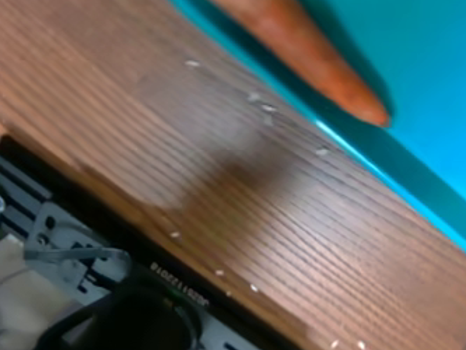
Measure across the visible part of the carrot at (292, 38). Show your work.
Real size ≈ 2.1 cm
Edge pixels: (277, 57), (309, 19)
Size in the image = √((309 − 277)² + (57 − 19)²) = 50 px
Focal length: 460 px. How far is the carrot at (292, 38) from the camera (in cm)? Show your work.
Depth = focal length × real size / size in the image = 460 × 2.1 / 50 = 19.3 cm
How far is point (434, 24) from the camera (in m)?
0.195
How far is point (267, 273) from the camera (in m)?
0.297
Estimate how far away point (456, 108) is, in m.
0.210
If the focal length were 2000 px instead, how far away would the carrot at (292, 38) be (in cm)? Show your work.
Depth = focal length × real size / size in the image = 2000 × 2.1 / 50 = 84.0 cm
